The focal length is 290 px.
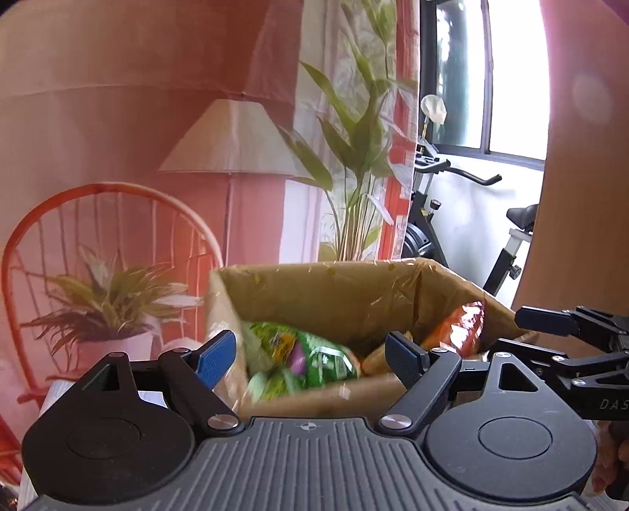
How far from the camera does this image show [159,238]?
0.40 metres

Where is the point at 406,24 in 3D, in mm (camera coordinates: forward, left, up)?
(536, -248, 622)

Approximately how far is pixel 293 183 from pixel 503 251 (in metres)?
0.85

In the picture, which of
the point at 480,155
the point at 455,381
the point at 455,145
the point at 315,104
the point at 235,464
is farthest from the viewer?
the point at 455,145

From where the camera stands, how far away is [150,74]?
0.30m

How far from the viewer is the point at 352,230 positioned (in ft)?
2.06

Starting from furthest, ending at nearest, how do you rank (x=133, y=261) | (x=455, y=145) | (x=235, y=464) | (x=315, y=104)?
(x=455, y=145)
(x=315, y=104)
(x=133, y=261)
(x=235, y=464)

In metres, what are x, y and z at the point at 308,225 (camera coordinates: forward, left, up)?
(0.568, 0.005, 0.078)

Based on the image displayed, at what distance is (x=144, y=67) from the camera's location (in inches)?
11.59

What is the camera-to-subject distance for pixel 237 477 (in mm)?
43

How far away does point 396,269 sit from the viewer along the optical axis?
0.38 metres

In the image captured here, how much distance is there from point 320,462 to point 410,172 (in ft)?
2.46

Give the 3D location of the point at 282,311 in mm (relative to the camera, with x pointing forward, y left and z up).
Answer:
(333, 32, -51)

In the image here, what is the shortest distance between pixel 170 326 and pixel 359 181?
46.9 cm

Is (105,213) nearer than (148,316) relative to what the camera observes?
Yes

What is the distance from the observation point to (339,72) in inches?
19.01

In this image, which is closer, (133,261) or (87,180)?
(87,180)

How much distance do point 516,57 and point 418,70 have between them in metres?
1.14

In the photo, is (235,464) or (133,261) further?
(133,261)

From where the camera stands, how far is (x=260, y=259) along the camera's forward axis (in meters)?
0.53

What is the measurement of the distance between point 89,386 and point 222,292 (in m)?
0.21

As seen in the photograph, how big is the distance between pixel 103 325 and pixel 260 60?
0.50 meters

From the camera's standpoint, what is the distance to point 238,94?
0.39 m
